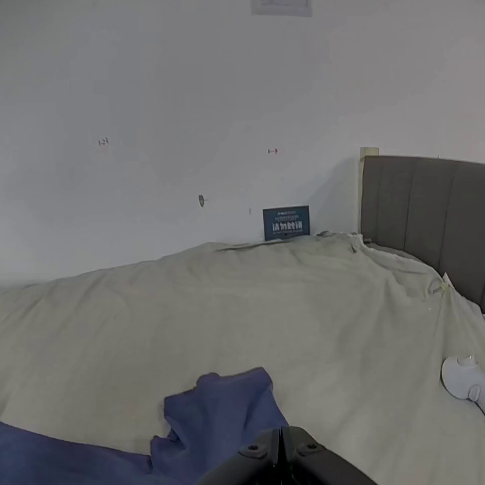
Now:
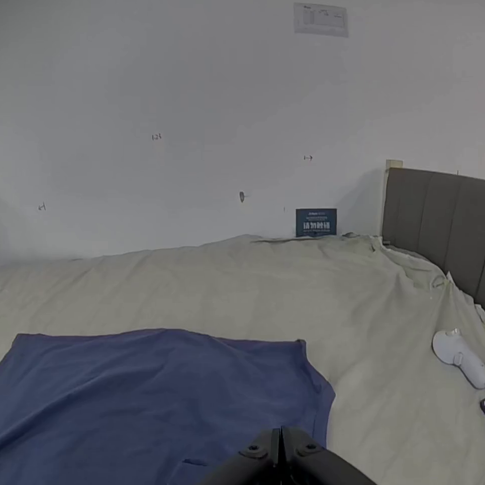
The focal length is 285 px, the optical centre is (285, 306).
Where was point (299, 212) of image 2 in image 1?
[266, 213]
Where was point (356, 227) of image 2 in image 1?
[331, 224]
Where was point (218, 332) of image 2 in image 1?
[173, 381]
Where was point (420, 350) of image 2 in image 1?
[428, 386]
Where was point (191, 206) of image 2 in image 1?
[147, 215]
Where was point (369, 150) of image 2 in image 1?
[341, 138]
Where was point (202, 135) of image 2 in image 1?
[153, 135]
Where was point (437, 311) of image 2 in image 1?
[441, 330]
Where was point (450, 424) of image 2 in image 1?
out of view
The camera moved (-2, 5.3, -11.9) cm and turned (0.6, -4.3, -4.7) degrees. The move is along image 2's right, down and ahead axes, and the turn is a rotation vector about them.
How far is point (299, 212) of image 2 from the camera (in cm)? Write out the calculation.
Match in image 1: (266, 213)
Lens distortion: small
Without the rotation = (266, 213) rotated by (-0.6, 4.3, 4.7) degrees = (295, 216)
Disparity in x = 295 - 299 = -4 px, too small to triangulate
Depth by eye ≈ 115.6 cm
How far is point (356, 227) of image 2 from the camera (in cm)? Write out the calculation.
Match in image 1: (331, 224)
Lens distortion: small
Without the rotation = (331, 224) rotated by (-0.6, 4.3, 4.7) degrees = (360, 231)
Disparity in x = 360 - 356 = 4 px, too small to triangulate
Depth by eye ≈ 120.6 cm
